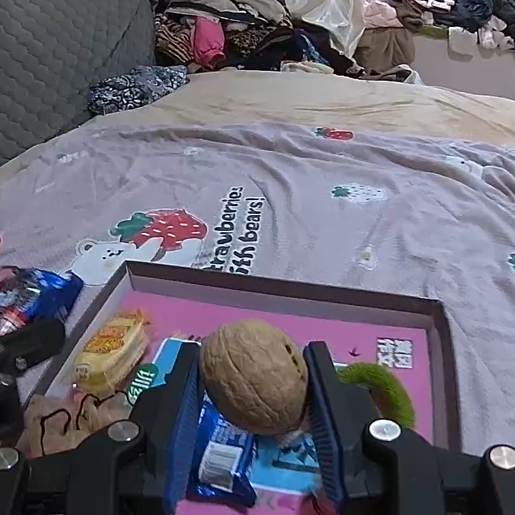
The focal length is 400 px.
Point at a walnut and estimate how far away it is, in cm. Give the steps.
Pixel: (253, 370)
Edges: (208, 393), (304, 363)
Apparent size = √((304 - 208)² + (393 - 363)²) = 101 px
Real size ≈ 2.6 cm
Depth = focal length · real size / apparent size = 400 · 2.6 / 101 = 10.3 cm
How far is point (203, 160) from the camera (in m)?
0.65
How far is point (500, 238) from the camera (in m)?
0.43
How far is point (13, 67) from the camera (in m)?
0.79
